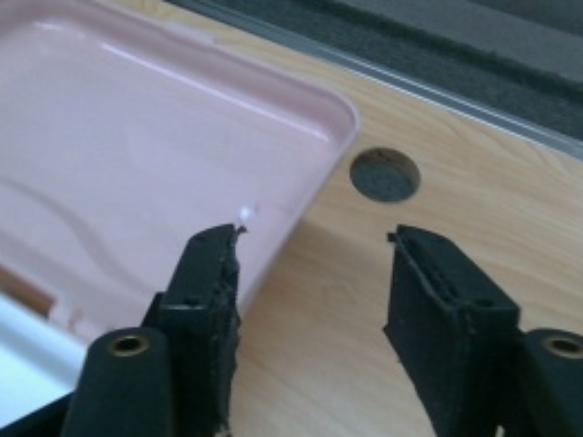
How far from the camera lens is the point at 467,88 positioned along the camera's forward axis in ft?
4.11

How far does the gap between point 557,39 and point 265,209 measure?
1.46m

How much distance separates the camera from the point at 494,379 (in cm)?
7.4

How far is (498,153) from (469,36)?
115.2 cm

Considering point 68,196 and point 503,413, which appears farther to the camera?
point 68,196

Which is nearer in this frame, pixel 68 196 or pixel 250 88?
pixel 68 196

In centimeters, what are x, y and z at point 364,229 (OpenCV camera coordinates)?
(4.7, 0.7, 31.9)

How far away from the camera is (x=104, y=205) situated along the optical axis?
0.21 metres

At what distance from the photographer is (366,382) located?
26.5 centimetres

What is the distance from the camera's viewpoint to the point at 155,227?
20.5 cm

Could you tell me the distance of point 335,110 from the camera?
24.2 centimetres

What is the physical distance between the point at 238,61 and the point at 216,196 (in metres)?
0.08

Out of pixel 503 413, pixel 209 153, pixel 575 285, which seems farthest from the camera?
pixel 575 285

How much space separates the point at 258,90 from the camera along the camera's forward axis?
255 millimetres

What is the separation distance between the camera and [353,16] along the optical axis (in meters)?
1.40

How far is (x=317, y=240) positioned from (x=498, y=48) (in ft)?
4.11

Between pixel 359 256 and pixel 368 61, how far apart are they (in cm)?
109.5

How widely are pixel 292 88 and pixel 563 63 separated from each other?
1.33m

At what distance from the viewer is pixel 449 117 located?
377mm

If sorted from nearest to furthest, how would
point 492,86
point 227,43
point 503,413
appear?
point 503,413, point 227,43, point 492,86

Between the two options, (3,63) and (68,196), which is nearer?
(68,196)

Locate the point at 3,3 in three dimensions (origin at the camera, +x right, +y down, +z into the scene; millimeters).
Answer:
(-161, -120, 268)

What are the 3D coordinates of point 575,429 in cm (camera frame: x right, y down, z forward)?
(3.2, 2.4, 5.5)
